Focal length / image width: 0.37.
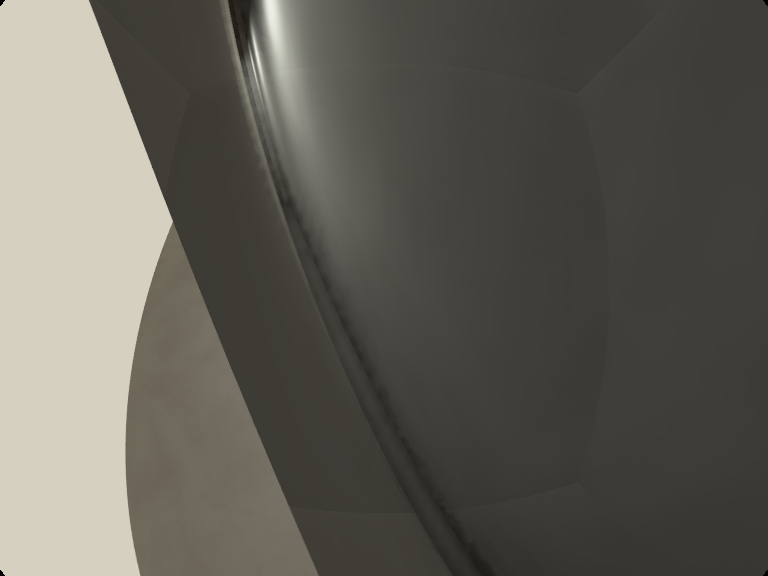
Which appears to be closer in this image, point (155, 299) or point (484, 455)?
point (484, 455)

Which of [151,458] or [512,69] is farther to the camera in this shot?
[151,458]

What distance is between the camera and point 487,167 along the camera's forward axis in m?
0.12

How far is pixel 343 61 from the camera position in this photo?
21.1 centimetres

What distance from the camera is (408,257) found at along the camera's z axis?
26.6cm

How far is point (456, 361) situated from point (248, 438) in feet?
4.76

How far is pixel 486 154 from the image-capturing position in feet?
0.39

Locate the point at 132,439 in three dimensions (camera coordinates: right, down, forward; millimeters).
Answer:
(-1649, 993, 1174)

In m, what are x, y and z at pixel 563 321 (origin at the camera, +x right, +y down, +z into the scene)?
(0.081, 0.015, 0.111)

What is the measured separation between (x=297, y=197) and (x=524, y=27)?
149.8 centimetres

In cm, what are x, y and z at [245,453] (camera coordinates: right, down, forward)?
(-71.0, 84.8, 118.2)

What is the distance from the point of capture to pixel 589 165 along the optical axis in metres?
0.07

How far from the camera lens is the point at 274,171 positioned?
2860 millimetres

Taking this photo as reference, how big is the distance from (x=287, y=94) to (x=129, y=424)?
2166mm

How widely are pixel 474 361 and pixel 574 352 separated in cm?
11.0

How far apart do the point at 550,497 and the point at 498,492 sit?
0.13 m

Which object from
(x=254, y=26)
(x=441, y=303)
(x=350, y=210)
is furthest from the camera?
(x=254, y=26)

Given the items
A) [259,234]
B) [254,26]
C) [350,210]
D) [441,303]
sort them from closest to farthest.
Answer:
[259,234] < [441,303] < [350,210] < [254,26]

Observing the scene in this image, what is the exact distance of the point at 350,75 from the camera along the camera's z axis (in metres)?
0.21

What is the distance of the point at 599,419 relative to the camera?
100mm

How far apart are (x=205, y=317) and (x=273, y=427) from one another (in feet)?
7.63

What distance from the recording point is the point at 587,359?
102 millimetres

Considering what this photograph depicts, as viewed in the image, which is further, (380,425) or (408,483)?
(380,425)
